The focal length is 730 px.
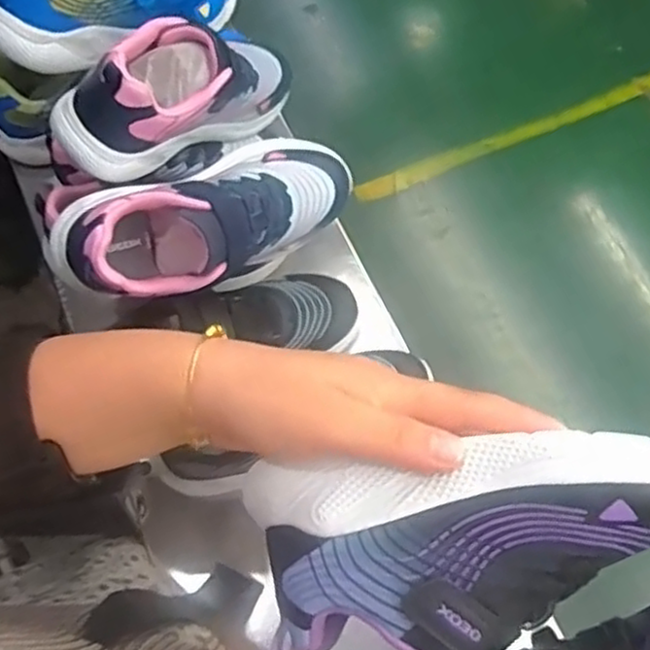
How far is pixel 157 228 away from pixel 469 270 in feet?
1.027

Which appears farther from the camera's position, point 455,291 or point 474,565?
point 455,291

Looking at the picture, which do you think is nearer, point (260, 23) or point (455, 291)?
point (455, 291)

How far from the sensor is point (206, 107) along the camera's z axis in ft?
1.862

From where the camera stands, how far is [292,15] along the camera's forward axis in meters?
0.838

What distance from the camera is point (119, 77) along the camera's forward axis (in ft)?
1.680

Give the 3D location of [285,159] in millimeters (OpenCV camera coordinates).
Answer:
(-32, -133, 585)

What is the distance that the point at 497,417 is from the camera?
29.6cm

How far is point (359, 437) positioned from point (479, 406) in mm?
52

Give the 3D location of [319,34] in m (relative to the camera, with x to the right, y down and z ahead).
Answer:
(-0.007, -0.336, 0.840)

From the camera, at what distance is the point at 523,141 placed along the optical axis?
0.759 metres

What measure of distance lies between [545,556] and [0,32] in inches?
21.15

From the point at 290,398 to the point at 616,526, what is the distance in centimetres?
13.2

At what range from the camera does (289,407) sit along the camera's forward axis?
283mm

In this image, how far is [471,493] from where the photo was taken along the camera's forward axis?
0.930 feet

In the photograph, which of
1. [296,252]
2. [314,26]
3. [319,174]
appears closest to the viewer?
[319,174]

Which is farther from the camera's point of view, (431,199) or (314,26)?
(314,26)

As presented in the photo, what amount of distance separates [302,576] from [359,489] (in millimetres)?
46

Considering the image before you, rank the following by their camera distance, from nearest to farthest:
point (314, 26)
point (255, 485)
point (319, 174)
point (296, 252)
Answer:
point (255, 485) → point (319, 174) → point (296, 252) → point (314, 26)

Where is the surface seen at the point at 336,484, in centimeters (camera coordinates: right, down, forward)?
(0.5, 6.6, 30.2)

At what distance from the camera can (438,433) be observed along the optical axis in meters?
0.285

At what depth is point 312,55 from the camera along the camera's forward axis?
2.810 feet

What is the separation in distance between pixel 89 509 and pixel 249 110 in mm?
407
